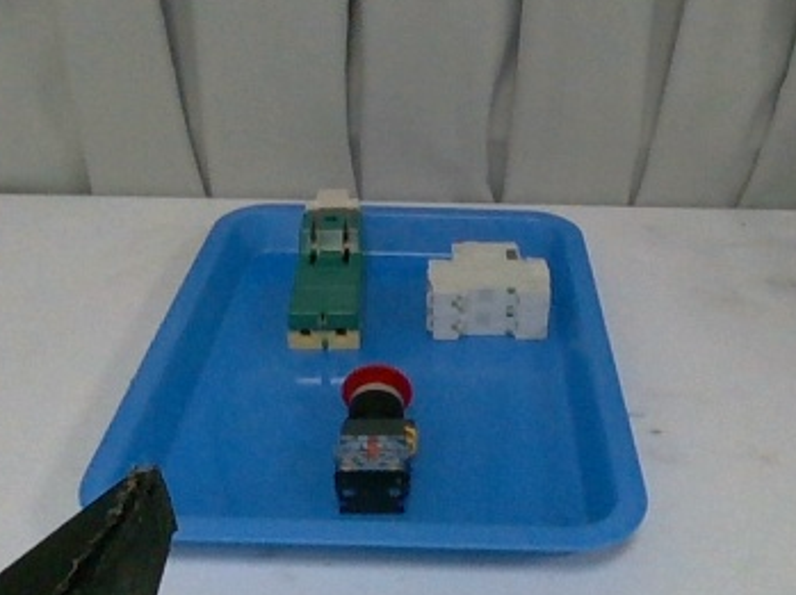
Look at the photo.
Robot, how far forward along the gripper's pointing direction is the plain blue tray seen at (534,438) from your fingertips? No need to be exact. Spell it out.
thirty-two centimetres
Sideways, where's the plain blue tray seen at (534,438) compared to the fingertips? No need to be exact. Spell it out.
right: four centimetres
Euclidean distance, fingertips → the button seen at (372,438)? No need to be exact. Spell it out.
thirty-six centimetres
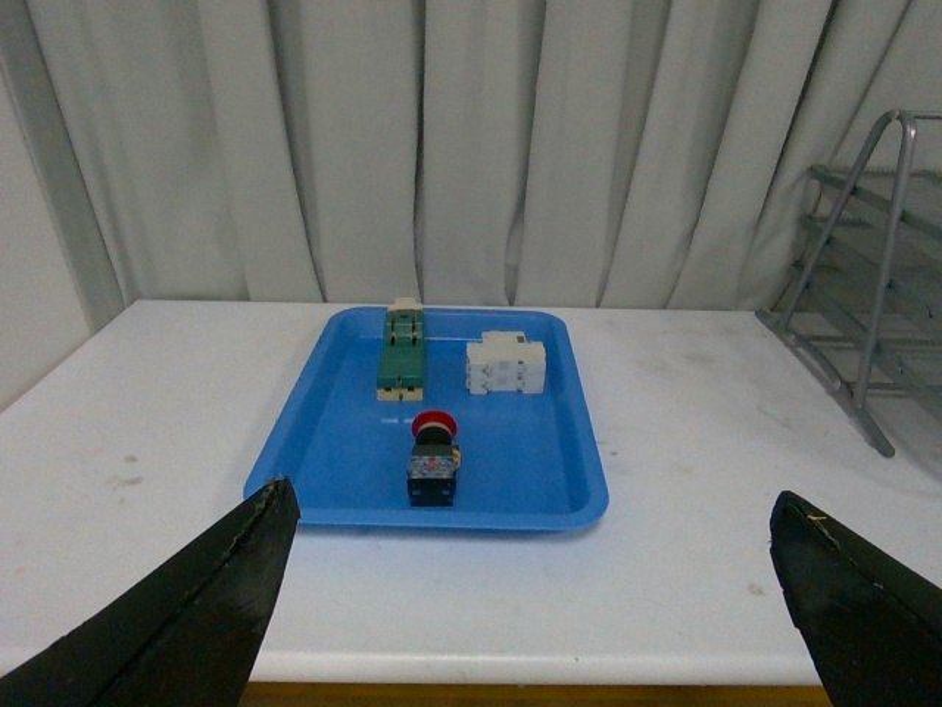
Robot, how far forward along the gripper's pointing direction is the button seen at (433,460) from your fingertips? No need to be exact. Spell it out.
twenty-eight centimetres
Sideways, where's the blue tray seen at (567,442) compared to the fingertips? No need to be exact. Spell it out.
right: seven centimetres
